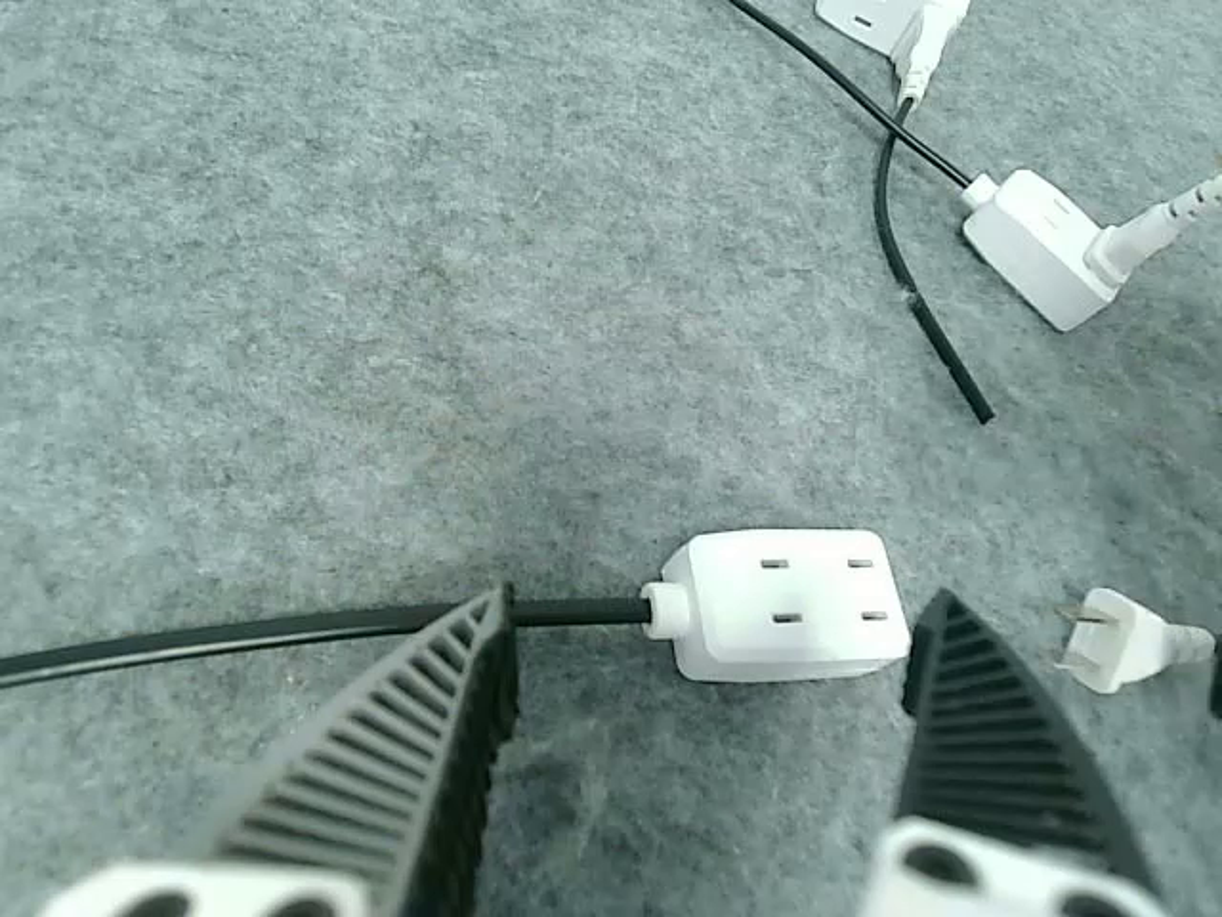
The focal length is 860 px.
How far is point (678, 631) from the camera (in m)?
0.177
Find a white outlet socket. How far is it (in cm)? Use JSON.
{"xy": [783, 604], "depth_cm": 17.8}
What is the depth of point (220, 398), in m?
0.182
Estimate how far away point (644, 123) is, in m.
0.267
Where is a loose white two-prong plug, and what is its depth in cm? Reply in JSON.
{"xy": [1112, 644], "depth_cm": 21.5}
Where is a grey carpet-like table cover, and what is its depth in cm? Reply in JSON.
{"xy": [384, 287], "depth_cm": 20.7}
